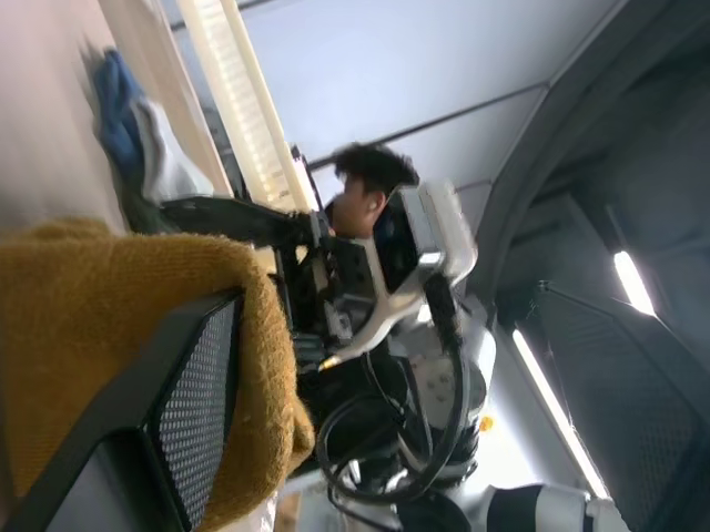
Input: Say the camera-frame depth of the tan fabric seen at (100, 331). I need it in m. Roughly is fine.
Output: Maybe 0.11 m.
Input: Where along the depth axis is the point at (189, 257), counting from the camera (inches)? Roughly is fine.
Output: Somewhere near 4 in.
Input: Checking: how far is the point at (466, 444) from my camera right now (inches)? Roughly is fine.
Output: It's about 13 in away.
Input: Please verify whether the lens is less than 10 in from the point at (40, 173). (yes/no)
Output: Yes.
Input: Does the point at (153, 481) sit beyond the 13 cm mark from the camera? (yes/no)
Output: No.
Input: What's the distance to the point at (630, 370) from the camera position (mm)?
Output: 68 mm.
